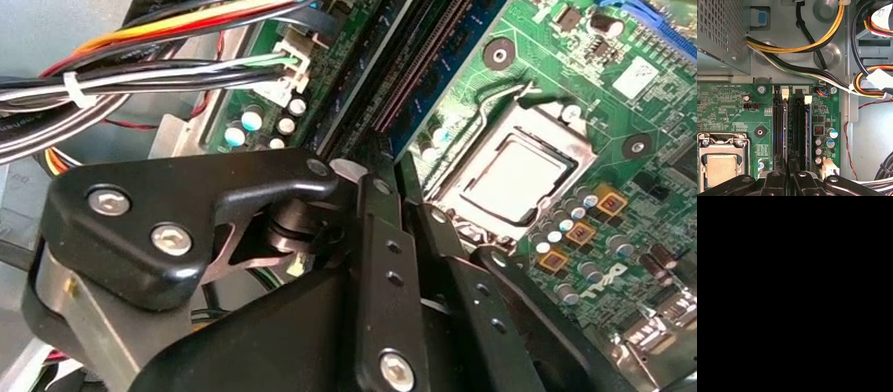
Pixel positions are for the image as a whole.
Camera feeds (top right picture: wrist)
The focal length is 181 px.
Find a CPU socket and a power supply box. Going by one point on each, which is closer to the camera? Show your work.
CPU socket: pixel (723, 166), depth: about 17.7 cm
Power supply box: pixel (698, 23), depth: about 6.9 cm
Compare the depths: 6.9 < 17.7
Closer to the camera: power supply box
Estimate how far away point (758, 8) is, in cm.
19.4
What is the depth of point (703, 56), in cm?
8.0
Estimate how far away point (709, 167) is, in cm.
17.7
